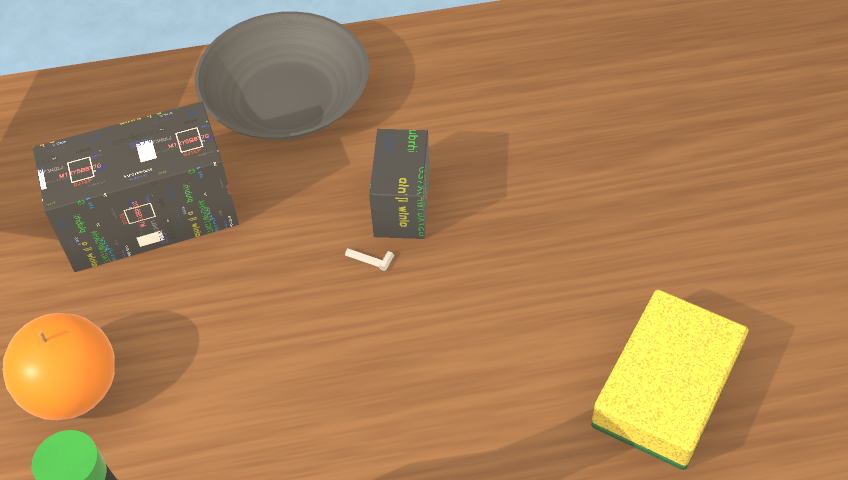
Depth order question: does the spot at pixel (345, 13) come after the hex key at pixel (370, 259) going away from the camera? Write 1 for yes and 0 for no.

1

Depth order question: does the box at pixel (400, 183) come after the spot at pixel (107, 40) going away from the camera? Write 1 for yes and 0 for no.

0

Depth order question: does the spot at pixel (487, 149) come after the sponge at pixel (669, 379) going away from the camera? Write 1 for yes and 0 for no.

1

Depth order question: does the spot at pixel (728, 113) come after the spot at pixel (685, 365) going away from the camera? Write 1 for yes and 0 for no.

1

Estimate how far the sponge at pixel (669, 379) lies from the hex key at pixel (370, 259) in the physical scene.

The hex key at pixel (370, 259) and the sponge at pixel (669, 379) sit about 241 millimetres from each other.

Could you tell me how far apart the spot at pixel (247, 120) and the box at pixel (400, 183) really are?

The box at pixel (400, 183) lies at a distance from the spot at pixel (247, 120) of about 178 millimetres.

